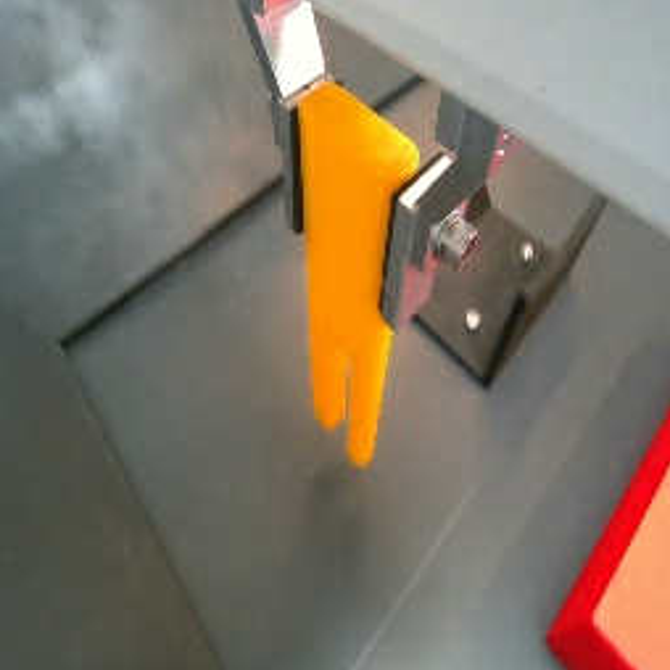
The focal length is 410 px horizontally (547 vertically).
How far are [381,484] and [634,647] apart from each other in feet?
0.43

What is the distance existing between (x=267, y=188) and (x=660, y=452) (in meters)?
0.32

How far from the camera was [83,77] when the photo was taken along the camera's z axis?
29.7 cm

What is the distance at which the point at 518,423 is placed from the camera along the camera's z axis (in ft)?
0.91

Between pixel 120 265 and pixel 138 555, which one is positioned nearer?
pixel 138 555

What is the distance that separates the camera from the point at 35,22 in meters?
0.28

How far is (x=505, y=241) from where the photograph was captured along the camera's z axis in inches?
13.57

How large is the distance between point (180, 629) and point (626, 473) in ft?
0.90

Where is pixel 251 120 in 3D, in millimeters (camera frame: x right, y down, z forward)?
(-73, -141, 360)

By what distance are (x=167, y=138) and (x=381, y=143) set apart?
0.862 ft

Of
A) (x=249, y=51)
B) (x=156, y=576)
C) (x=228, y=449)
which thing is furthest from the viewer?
(x=249, y=51)

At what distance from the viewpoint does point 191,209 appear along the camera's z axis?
0.34m

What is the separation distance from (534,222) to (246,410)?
0.28 metres

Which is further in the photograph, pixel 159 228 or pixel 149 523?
pixel 159 228

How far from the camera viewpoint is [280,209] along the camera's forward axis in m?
0.37

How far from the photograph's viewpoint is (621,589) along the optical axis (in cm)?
18.5

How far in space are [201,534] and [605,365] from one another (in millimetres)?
290

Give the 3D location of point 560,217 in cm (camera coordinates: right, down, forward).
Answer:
(20.1, -7.8, 37.0)

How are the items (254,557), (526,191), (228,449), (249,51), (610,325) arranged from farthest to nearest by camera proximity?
(526,191) > (249,51) > (610,325) > (228,449) > (254,557)

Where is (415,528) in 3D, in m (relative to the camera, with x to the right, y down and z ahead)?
(0.048, 0.087, 0.246)

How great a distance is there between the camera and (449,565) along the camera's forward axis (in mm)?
236

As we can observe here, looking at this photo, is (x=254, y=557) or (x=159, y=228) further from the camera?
(x=159, y=228)

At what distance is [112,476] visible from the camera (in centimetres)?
24.1
